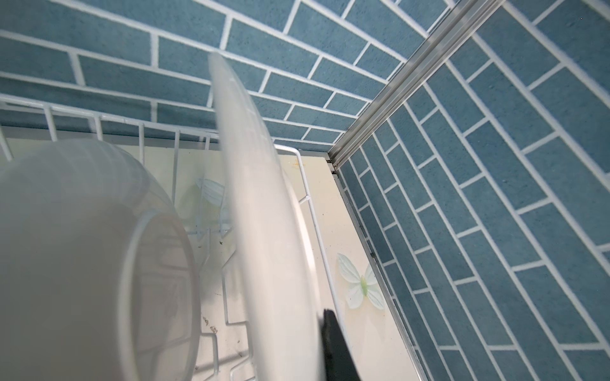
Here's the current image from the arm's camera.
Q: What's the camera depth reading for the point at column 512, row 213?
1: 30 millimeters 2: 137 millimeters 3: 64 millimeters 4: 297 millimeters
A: 4: 297 millimeters
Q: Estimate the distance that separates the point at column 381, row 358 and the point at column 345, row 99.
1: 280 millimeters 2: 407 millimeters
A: 2: 407 millimeters
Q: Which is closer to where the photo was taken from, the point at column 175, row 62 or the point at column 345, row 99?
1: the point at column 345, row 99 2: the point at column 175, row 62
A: 2: the point at column 175, row 62
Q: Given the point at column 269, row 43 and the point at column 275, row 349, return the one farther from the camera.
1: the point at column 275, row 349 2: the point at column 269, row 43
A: 2: the point at column 269, row 43
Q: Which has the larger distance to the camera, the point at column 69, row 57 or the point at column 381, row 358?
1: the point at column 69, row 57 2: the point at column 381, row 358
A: 2: the point at column 381, row 358
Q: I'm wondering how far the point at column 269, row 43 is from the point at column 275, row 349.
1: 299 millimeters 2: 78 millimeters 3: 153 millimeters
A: 1: 299 millimeters
